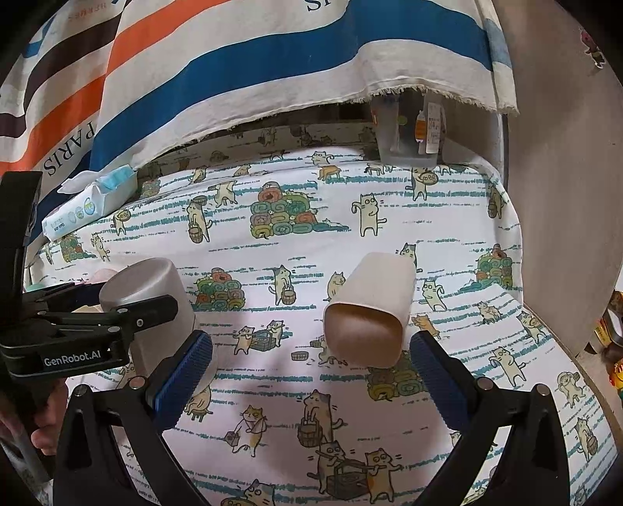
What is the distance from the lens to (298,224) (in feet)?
0.876

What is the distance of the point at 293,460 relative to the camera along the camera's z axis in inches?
4.82

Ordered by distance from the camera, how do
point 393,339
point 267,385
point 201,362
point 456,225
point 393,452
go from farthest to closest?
point 456,225 → point 393,339 → point 267,385 → point 393,452 → point 201,362

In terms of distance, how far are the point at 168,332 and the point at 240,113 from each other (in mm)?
248

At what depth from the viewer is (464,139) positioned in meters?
0.285

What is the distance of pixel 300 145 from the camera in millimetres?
365

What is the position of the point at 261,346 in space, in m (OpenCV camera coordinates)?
(-0.052, 0.086, 0.232)

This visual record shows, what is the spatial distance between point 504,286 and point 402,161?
0.761 ft

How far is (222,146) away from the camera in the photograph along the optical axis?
1.173 ft

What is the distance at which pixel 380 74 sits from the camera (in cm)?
15.3

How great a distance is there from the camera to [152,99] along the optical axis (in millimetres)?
229

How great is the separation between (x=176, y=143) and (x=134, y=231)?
0.134 metres

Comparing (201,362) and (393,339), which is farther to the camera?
(393,339)

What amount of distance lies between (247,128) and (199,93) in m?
0.138

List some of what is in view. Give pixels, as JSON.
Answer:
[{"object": "clear plastic container", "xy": [409, 129]}]

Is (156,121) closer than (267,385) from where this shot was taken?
No

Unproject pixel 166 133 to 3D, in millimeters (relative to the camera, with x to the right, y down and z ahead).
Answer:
(-210, -188, 262)

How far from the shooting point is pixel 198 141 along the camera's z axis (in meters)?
0.343
